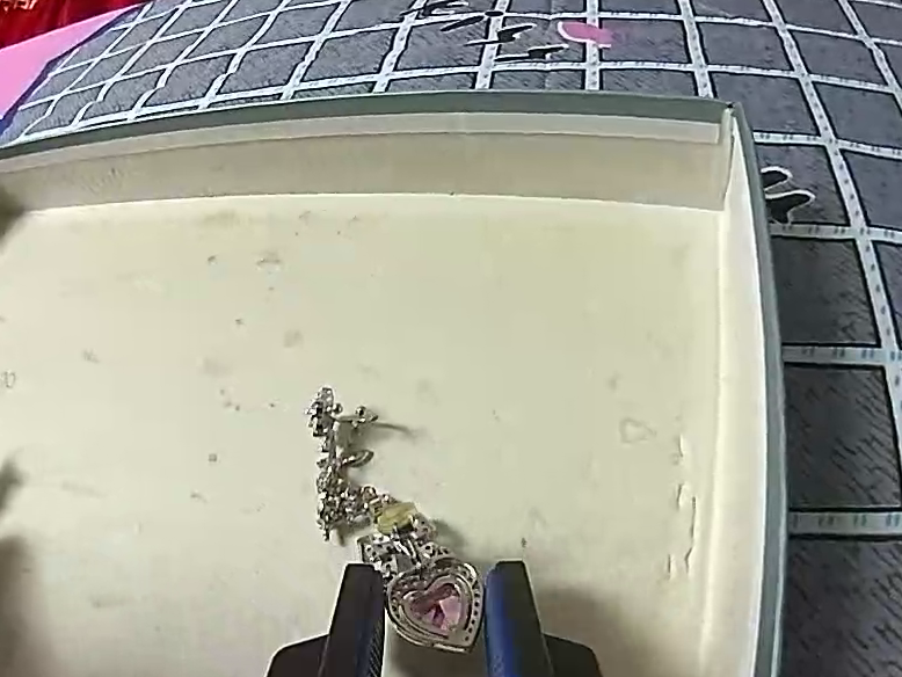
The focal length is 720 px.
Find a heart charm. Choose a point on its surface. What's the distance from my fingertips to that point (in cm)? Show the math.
Where the fingertips would meet: pixel (434, 607), depth ≈ 12.9 cm
Heart charm: pixel (437, 603), depth ≈ 13.1 cm
Ahead = object depth − fingertip depth = 13.1 − 12.9 = 0.2 cm
Right of the fingertips ≈ 0.1 cm
Down from the fingertips ≈ 0.0 cm
Straight-line distance = √(ahead² + right² + down²) = √(0.2² + 0.1² + 0.0²) = 0.2 cm
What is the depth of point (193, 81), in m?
0.28
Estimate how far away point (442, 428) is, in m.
0.16
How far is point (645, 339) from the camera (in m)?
0.16
